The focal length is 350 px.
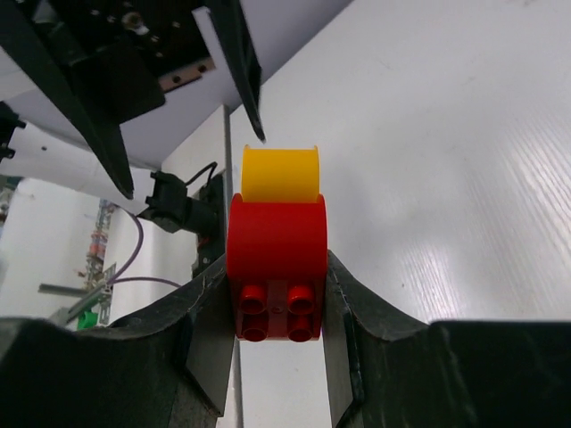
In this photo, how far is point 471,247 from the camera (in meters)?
0.344

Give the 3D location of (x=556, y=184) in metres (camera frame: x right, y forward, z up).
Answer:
(0.236, 0.310, 0.025)

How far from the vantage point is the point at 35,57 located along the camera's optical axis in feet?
0.605

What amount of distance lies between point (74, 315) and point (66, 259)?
57.30 inches

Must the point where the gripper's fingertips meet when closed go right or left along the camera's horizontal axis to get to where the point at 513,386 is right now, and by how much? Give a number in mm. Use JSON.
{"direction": "right", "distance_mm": 24}

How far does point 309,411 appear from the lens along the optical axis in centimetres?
41.3

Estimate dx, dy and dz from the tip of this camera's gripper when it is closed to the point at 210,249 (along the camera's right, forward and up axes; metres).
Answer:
(-0.150, 0.512, -0.051)

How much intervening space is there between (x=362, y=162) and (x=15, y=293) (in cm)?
234.6

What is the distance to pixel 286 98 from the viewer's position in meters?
0.652

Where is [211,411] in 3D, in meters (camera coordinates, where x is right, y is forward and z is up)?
(-0.021, 0.091, -0.053)

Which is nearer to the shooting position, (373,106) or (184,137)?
(373,106)

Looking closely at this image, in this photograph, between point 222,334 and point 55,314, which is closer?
point 222,334

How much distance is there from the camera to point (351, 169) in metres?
0.486

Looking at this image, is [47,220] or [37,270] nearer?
[37,270]

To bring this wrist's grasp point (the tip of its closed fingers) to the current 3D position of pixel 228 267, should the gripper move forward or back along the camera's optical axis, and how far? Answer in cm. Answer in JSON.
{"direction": "back", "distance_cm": 3.6}

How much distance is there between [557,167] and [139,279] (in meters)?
0.811

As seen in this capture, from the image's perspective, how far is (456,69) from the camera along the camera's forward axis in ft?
1.372

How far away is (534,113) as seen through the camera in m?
0.341

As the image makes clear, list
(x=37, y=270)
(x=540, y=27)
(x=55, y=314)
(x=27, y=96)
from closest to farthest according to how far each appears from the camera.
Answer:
(x=540, y=27) < (x=27, y=96) < (x=55, y=314) < (x=37, y=270)

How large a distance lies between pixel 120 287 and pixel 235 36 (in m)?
0.895

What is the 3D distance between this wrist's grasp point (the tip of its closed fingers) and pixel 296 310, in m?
0.039

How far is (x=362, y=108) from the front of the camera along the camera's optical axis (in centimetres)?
50.7

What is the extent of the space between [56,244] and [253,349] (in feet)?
7.532

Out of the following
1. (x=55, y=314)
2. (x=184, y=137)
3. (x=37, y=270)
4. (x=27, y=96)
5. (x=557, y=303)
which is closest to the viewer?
(x=557, y=303)

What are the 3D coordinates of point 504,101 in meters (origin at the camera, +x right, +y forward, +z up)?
(0.224, 0.366, 0.117)

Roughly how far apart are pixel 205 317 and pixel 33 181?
2.859 meters

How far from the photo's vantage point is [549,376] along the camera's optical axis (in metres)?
0.030
